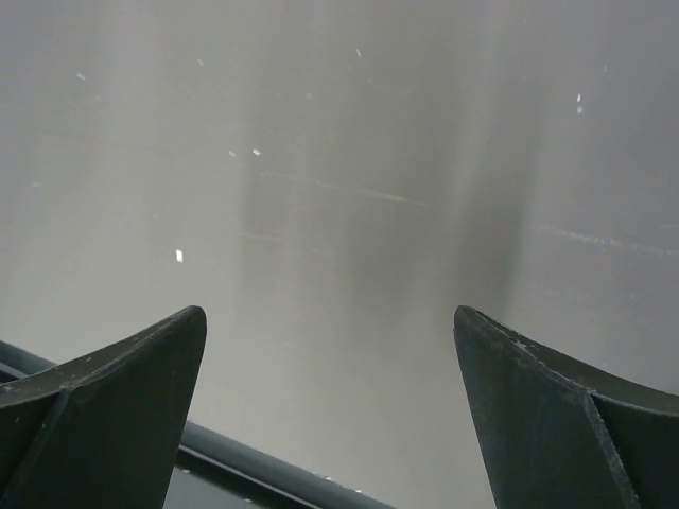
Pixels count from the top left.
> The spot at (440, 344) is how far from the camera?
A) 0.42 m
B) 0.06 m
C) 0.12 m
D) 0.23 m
D)
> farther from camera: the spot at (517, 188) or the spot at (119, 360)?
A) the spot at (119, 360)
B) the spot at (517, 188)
B)
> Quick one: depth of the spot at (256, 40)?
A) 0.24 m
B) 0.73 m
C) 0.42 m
A)
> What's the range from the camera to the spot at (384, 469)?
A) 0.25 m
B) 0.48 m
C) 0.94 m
A)
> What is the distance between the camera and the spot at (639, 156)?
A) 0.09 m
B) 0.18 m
B)
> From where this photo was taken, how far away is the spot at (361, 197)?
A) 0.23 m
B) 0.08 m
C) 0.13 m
A)
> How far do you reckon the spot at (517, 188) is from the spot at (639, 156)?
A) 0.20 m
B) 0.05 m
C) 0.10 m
B)
